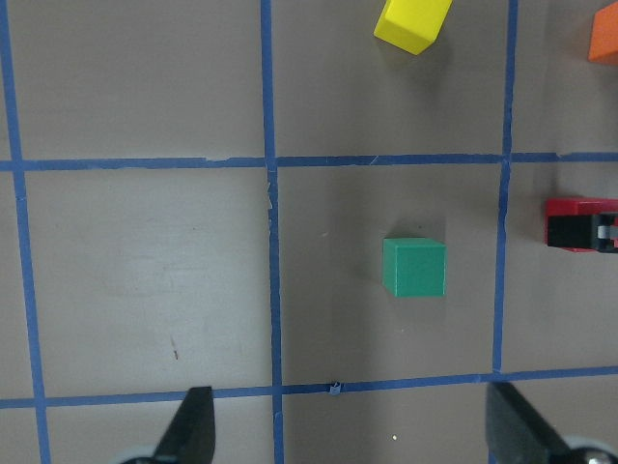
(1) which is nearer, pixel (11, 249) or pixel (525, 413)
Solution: pixel (525, 413)
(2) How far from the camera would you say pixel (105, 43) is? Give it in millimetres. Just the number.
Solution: 418
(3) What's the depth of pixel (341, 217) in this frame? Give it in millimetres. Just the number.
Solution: 458
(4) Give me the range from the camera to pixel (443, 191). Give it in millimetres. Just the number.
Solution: 462
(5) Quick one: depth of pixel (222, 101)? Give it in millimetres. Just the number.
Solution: 433
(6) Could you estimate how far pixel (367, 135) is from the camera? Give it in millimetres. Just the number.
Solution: 449
